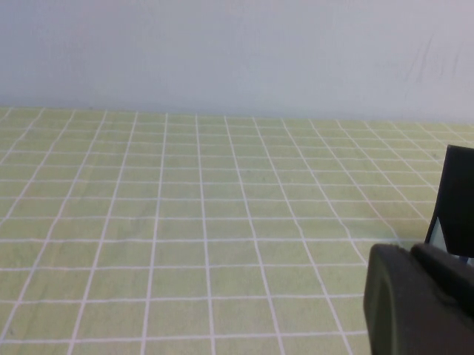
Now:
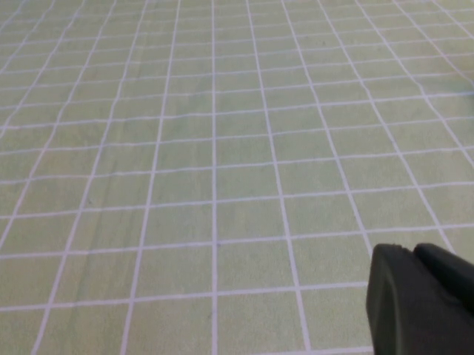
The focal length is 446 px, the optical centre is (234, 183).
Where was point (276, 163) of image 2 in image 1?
[211, 298]
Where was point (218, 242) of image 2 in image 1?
out of view
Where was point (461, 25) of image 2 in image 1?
[384, 174]
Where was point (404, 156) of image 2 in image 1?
[331, 299]
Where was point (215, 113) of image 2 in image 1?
[156, 240]
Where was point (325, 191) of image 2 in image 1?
[256, 332]
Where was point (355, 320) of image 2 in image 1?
out of view
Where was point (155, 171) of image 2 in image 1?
[86, 300]
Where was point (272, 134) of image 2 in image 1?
[210, 266]
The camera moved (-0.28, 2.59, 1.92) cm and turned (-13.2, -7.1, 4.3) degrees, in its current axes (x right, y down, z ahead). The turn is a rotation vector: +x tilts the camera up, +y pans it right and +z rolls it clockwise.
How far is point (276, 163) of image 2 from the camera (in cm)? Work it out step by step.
In image 1: (211, 298)
Lens distortion: small
With the camera's turn undone = (211, 298) rotated by (13.2, 7.1, -4.3) degrees = (271, 192)
Disparity in y = 192 - 163 = 29 px
Pixels from centre = 192 - 183 = 9 px
Depth = (focal length * move down - pixels from centre * move ahead) / disparity = (446 * 2.59 - 9 * 1.92) / 29 = (1155.14 - 17.28) / 29 = 1137.86 / 29 = 39.2 cm
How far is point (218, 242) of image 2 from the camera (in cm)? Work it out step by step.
In image 1: out of view, so can't triangulate
Estimated depth ~ 32.2 cm
